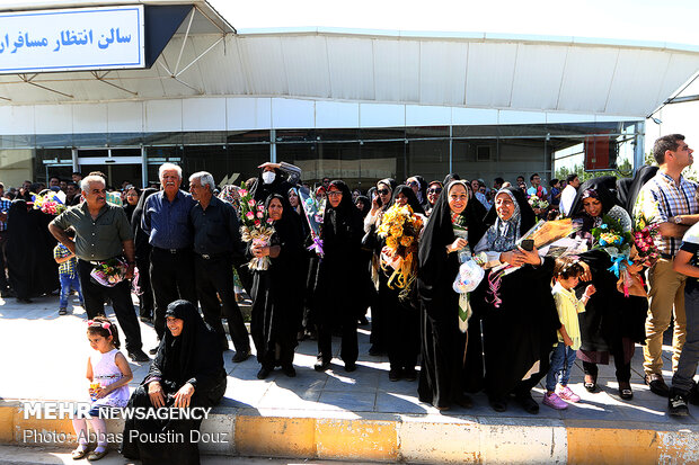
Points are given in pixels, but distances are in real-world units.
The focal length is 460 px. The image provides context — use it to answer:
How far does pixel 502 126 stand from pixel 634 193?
9.51 m

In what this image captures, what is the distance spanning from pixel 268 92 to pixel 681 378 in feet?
43.1

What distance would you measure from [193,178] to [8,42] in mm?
11972

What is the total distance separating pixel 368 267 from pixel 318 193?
2712 mm

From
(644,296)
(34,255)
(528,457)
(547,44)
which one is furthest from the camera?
(547,44)

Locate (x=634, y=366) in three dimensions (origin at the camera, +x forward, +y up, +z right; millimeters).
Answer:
(4559, -1337, 2837)

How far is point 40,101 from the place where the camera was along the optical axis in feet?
51.0

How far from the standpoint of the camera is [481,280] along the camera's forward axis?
3.66 meters

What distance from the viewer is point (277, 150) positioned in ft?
47.0

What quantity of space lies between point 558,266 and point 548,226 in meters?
0.62

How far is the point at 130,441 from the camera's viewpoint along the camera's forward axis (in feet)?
10.7

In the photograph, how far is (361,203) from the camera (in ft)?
23.7

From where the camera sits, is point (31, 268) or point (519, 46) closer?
point (31, 268)

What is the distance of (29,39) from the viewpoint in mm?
12219

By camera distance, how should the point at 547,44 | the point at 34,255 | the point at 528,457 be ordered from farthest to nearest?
1. the point at 547,44
2. the point at 34,255
3. the point at 528,457

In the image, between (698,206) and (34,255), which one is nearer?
(698,206)

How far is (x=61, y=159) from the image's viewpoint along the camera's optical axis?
51.6 feet

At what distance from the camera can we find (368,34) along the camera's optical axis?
13.3 metres

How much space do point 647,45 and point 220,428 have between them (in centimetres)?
1469

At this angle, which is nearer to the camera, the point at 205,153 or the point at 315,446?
the point at 315,446

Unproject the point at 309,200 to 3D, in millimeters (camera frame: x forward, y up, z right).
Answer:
(4941, 341, -432)

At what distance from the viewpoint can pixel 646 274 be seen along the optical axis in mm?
4145

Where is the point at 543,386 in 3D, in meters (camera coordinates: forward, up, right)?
(4.13, -1.39, 1.76)
